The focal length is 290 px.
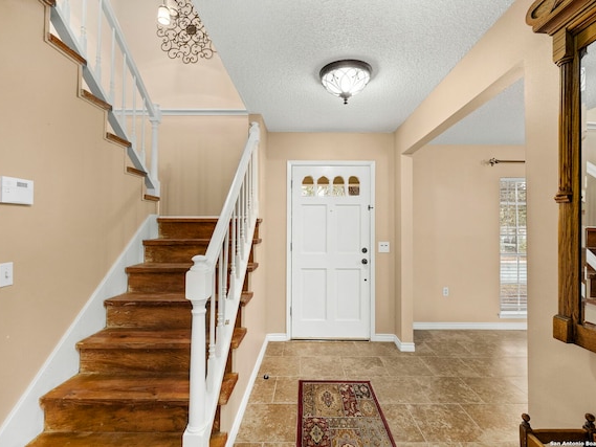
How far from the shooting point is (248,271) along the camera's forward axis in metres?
2.43

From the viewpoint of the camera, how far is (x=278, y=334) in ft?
11.7

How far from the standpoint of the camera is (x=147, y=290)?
2279 millimetres

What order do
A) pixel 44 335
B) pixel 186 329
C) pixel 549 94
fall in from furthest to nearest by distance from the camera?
pixel 186 329 > pixel 44 335 > pixel 549 94

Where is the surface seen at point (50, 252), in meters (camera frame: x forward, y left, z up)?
(1.63, 1.34, -0.16)

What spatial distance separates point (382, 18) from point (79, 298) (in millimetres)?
2446

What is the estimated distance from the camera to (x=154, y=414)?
5.06ft

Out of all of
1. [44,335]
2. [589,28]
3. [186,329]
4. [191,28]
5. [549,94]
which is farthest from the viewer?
[191,28]

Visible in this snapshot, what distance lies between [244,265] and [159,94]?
109 inches

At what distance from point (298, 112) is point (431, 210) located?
2.30 m

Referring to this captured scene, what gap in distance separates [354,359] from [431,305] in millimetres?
1575

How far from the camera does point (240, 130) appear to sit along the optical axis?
11.8 ft

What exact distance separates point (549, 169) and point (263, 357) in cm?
288

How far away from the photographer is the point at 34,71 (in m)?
1.54

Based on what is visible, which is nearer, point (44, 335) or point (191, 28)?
point (44, 335)

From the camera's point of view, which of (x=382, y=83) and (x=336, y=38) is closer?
(x=336, y=38)

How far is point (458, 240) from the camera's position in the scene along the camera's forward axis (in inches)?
156

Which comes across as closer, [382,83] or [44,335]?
[44,335]

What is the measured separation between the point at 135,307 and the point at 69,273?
0.46m

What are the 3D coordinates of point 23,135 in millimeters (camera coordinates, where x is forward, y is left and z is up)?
(1472, 1347, 433)

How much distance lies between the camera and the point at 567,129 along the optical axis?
3.55 ft

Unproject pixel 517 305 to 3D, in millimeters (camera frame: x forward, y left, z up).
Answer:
(3936, -3014, -1117)

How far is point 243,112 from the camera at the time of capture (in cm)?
357
